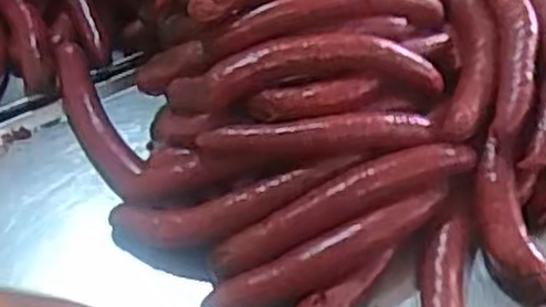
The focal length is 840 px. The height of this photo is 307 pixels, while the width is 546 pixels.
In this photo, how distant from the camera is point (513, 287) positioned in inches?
33.24

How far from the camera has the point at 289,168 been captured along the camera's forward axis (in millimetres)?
818

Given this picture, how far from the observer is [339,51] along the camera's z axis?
828 mm

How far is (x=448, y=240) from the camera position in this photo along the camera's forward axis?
84.2cm

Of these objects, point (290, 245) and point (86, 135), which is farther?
point (86, 135)

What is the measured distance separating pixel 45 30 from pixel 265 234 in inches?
14.75

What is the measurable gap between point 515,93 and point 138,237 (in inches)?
15.68

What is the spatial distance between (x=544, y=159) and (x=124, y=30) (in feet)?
1.584

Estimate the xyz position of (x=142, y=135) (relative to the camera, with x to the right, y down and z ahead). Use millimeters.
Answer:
(-149, -21, 949)

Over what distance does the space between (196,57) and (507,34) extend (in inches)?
12.62

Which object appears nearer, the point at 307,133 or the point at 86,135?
the point at 307,133

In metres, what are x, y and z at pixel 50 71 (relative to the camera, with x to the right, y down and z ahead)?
(-0.258, -0.095, 0.956)

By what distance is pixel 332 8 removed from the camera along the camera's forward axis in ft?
2.726

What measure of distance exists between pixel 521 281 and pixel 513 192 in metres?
0.084

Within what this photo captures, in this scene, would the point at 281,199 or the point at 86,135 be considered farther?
the point at 86,135

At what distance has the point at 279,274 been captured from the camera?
808mm

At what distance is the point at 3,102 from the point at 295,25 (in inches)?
14.78

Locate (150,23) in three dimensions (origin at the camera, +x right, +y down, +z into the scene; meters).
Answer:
(-0.144, -0.153, 0.984)

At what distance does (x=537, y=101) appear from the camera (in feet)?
2.831

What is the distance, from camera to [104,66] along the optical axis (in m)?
0.994

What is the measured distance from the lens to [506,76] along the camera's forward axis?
87.0cm
